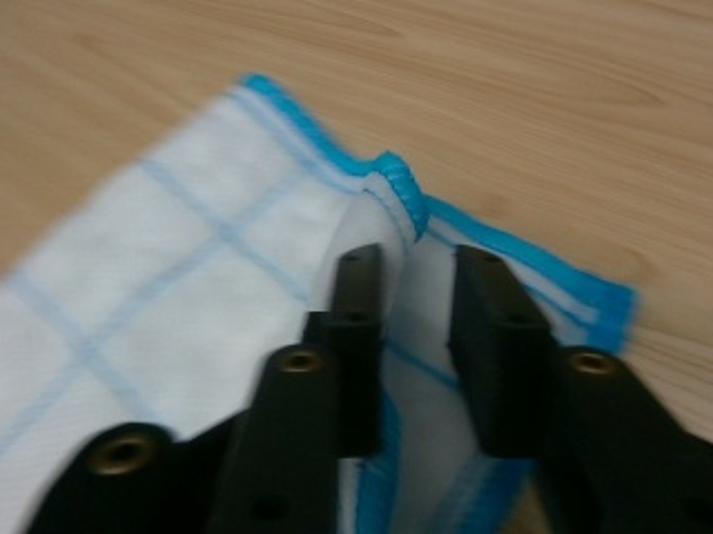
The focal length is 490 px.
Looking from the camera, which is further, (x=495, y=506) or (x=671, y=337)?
(x=671, y=337)

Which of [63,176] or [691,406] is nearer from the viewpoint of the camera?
[691,406]

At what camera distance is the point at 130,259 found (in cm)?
15.2

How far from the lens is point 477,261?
93 millimetres

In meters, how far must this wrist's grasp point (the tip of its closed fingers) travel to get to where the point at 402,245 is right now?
0.013

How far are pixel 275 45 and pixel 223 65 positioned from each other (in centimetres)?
2.3

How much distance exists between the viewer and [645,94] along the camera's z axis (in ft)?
0.507

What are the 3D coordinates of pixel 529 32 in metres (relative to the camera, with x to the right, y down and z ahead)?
(0.065, -0.089, 0.180)

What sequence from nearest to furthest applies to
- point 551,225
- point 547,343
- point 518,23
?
point 547,343 < point 551,225 < point 518,23

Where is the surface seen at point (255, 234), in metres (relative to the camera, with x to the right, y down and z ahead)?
(-0.031, -0.010, 0.149)

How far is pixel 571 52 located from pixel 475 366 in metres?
0.141

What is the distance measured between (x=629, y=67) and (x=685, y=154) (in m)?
0.042

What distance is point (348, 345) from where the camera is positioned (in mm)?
74

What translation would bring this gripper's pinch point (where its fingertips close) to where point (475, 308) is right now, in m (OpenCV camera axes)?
(0.009, 0.001, -0.028)

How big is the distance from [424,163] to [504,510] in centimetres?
10.4

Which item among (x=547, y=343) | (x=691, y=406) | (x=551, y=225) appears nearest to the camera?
(x=547, y=343)

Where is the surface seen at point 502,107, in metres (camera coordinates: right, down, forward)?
(0.049, -0.054, 0.161)

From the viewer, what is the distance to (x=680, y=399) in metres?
0.105

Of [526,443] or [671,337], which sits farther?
[671,337]

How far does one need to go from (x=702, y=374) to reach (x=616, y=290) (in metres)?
0.026

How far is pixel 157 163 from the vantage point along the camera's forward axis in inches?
6.83

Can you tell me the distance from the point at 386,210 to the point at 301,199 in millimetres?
39

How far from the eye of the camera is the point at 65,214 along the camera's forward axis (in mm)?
167

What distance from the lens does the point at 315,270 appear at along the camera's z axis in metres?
0.125

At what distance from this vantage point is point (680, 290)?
0.388ft

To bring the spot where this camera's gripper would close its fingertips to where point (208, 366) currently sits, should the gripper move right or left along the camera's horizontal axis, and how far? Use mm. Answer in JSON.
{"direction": "left", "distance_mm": 45}

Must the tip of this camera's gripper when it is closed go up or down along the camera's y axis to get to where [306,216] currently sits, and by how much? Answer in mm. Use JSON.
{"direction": "up", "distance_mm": 22}
